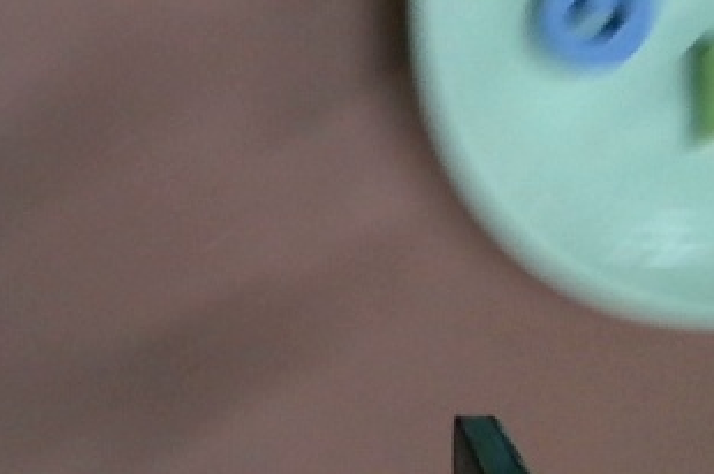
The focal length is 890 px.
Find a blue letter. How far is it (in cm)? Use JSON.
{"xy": [590, 8], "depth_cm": 24.1}
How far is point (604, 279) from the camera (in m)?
0.243
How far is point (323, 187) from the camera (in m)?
0.257
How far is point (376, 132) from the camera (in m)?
0.254
